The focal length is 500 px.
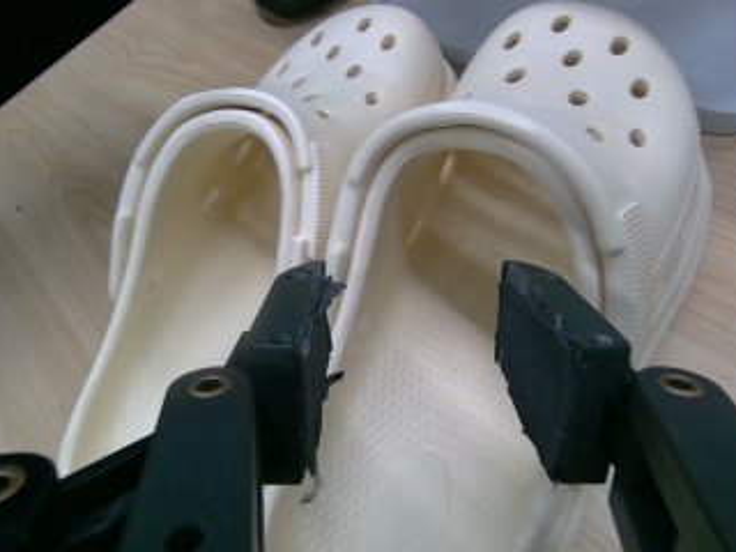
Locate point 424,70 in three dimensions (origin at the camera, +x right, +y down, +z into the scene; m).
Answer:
(0.025, -0.090, 0.219)

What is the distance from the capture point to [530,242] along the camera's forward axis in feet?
0.675

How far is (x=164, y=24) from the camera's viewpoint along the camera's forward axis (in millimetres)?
432

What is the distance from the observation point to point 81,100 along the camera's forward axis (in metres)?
0.408

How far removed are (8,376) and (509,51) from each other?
30.3 cm

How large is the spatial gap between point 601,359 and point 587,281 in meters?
0.048

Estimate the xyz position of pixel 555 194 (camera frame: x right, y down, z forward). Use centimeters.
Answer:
(4.4, -1.9, 11.8)

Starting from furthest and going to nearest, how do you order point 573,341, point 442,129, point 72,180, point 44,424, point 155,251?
point 72,180, point 44,424, point 155,251, point 442,129, point 573,341

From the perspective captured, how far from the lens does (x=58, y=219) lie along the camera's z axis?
13.23 inches

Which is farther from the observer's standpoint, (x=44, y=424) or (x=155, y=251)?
(x=44, y=424)

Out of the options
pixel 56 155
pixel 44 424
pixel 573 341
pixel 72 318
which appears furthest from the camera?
pixel 56 155

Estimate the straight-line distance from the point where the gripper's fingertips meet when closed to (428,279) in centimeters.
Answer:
9.4

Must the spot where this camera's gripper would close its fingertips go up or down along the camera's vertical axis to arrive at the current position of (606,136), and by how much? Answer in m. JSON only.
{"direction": "up", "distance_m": 0.051}

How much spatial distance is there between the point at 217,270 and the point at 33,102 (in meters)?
0.336

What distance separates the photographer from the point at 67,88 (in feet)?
1.397

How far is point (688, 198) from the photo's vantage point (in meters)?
0.162

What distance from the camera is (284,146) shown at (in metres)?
0.157

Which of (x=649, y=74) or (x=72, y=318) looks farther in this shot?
(x=72, y=318)

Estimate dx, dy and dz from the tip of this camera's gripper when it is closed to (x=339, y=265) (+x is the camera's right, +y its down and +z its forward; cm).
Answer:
(-1.9, -1.0, 3.8)

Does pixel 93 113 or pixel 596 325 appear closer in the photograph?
pixel 596 325

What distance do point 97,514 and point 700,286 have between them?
0.206 metres

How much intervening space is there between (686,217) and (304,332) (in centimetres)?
14.5

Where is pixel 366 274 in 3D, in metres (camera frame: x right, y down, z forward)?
(0.000, 0.000, 0.153)

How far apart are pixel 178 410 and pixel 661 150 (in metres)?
0.160

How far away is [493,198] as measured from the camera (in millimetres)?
214

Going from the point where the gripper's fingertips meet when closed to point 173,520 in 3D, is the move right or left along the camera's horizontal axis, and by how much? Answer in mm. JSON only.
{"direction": "left", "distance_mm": 29}

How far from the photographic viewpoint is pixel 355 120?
0.645 ft
